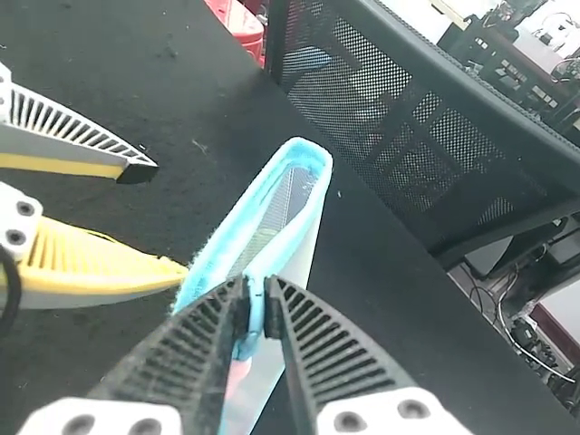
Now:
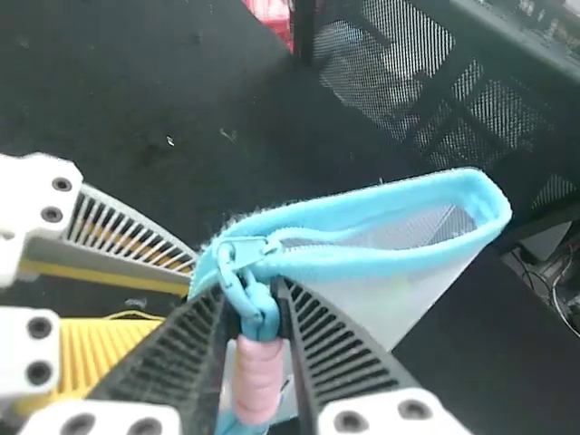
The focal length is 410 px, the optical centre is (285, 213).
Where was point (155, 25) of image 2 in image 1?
[130, 36]
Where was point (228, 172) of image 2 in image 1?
[198, 182]
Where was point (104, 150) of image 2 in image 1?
hidden
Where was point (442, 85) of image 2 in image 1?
[404, 108]
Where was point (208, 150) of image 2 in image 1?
[179, 161]
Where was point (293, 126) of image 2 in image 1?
[263, 140]
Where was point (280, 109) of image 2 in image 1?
[251, 123]
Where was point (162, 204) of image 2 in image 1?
[131, 212]
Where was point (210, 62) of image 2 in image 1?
[184, 74]
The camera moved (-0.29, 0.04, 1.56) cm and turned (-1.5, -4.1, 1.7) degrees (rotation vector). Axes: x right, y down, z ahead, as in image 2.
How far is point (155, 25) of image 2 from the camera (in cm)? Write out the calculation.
Match in image 1: (130, 36)
Lens distortion: small
With the camera's turn undone = (130, 36) rotated by (1.5, 4.1, -1.7) degrees = (156, 32)
Disparity in y = 32 - 25 = 7 px, too small to triangulate
Estimated depth ~ 50.0 cm
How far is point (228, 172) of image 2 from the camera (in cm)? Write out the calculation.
Match in image 1: (198, 182)
Lens distortion: small
With the camera's turn undone = (198, 182) rotated by (1.5, 4.1, -1.7) degrees = (227, 174)
Disparity in y = 174 - 172 = 2 px, too small to triangulate
Estimated depth ~ 40.3 cm
